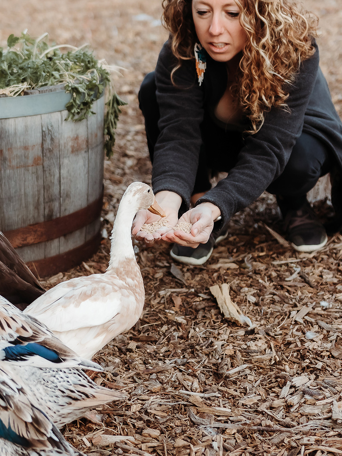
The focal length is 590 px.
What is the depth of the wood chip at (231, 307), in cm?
293.2
